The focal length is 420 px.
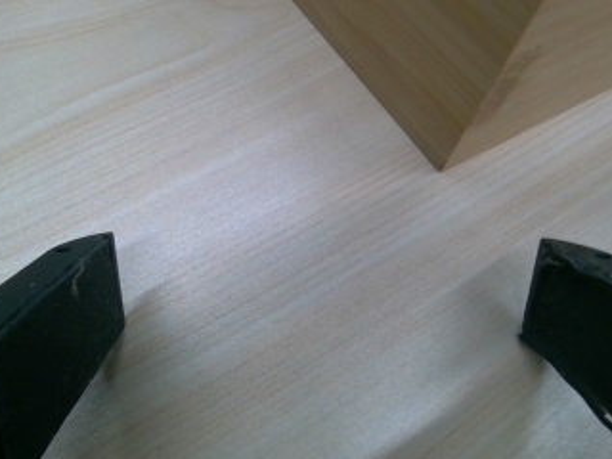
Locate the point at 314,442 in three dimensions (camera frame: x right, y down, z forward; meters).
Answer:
(0.002, 0.044, 0.085)

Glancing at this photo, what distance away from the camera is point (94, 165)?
11.3cm

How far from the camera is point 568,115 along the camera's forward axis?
0.421 ft

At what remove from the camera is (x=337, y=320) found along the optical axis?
0.317 feet

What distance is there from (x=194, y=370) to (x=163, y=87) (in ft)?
0.28

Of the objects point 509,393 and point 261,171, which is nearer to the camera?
point 509,393

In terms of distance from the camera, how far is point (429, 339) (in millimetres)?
96

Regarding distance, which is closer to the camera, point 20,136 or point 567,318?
point 567,318

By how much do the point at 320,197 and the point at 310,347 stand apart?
39 millimetres

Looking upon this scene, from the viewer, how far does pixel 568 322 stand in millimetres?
77

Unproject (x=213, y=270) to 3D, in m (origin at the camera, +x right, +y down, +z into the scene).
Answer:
(-0.023, 0.010, 0.101)

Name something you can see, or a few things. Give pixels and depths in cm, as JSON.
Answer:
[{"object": "wooden tea box", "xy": [461, 77], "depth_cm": 9.6}]

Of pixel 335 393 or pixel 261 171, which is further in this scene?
pixel 261 171

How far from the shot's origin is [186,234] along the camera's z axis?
0.10 metres

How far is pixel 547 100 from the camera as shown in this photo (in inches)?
4.49

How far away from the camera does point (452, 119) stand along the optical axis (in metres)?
0.10

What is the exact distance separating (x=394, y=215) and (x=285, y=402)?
0.05 m

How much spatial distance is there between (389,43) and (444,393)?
0.291 ft
